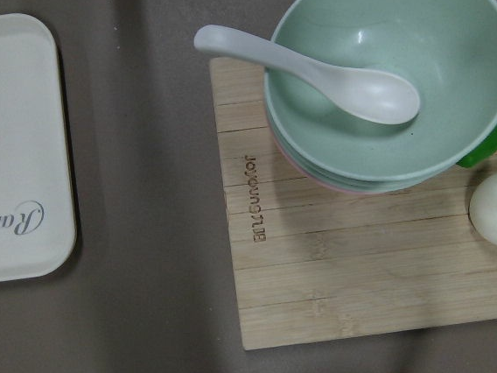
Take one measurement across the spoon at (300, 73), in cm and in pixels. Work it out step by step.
True size ≈ 15.2 cm
Endpoints: (194, 44), (418, 107)
Size in pixels = √((418 - 194)² + (107 - 44)²) = 233 px
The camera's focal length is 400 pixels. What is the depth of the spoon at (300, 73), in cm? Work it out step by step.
Depth = focal length × true size / size in pixels = 400 × 15.2 / 233 = 26.1 cm
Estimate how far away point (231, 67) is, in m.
0.342
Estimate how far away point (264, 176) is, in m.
0.336
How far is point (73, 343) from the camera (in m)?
0.337
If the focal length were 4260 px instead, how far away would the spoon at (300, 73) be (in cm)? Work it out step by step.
Depth = focal length × true size / size in pixels = 4260 × 15.2 / 233 = 277.9 cm
